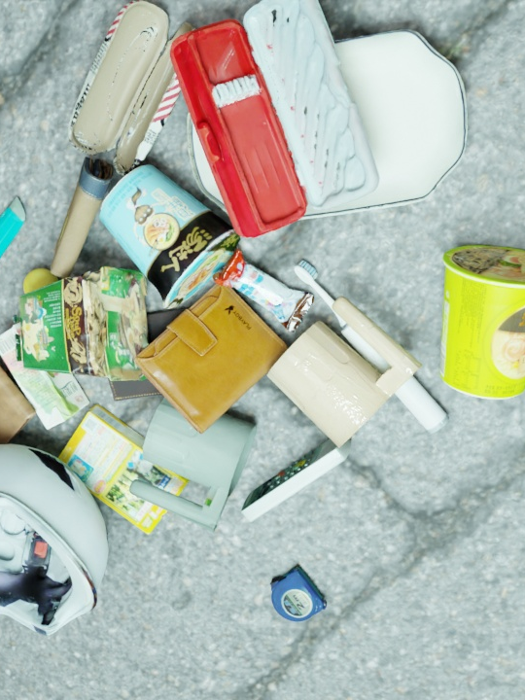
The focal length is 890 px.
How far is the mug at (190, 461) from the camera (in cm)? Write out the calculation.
Endpoints: (229, 414), (190, 520)
True size ~ 12.2 cm
Size in the image = sqrt((229 - 190)**2 + (520 - 414)**2) = 113 px
Depth = focal length * true size / size in the image = 890 * 12.2 / 113 = 96.1 cm
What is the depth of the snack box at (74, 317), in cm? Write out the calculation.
Endpoints: (17, 324), (146, 324)
True size ~ 13.7 cm
Size in the image = 146 - 17 = 129 px
Depth = focal length * true size / size in the image = 890 * 13.7 / 129 = 94.5 cm
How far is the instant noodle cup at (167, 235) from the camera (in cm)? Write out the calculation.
Endpoints: (125, 174), (207, 285)
True size ~ 14.0 cm
Size in the image = sqrt((207 - 125)**2 + (285 - 174)**2) = 138 px
Depth = focal length * true size / size in the image = 890 * 14.0 / 138 = 90.3 cm
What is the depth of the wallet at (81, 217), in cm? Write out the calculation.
Endpoints: (102, 159), (59, 278)
True size ~ 13.3 cm
Size in the image = sqrt((102 - 59)**2 + (278 - 159)**2) = 127 px
Depth = focal length * true size / size in the image = 890 * 13.3 / 127 = 93.2 cm
